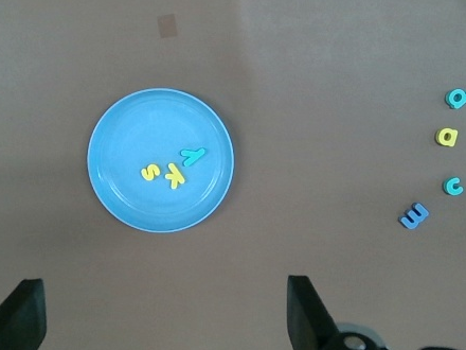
Quick one: fingertip distance to the blue plate @ [137, 134]?
Roughly 41.5 cm
